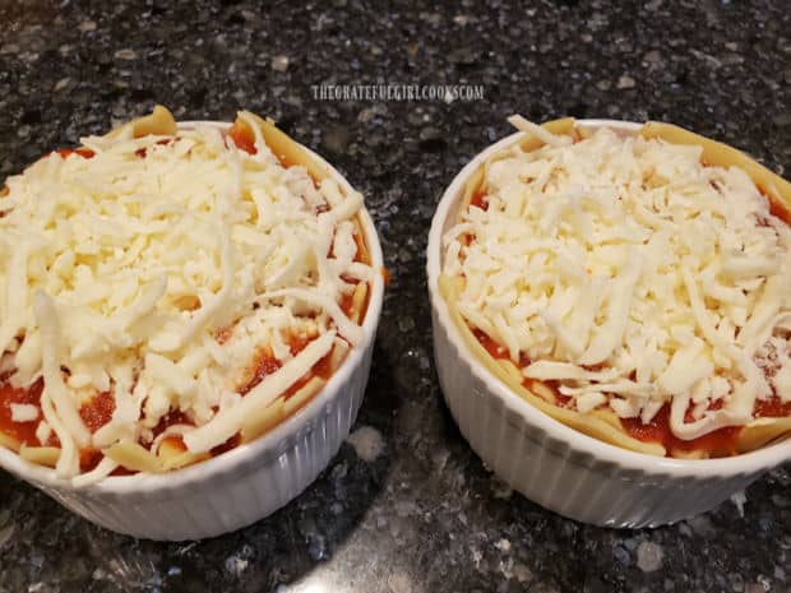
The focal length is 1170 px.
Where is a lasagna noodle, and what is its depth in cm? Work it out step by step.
Location: (513, 380)
Edges: (439, 286), (664, 454)
Apparent size = √((664 − 439)² + (454 − 286)²) = 281 px
Actual size ≈ 7.5 cm
Depth = focal length × actual size ÷ apparent size = 1170 × 7.5 ÷ 281 = 31.2 cm
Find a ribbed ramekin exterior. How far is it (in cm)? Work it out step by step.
Location: (558, 445)
Edges: (428, 273), (672, 522)
Apparent size = √((672 − 428)² + (522 − 273)²) = 349 px
Actual size ≈ 9.9 cm
Depth = focal length × actual size ÷ apparent size = 1170 × 9.9 ÷ 349 = 33.2 cm
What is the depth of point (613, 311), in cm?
32.1
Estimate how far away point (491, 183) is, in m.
0.360
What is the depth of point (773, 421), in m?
0.307
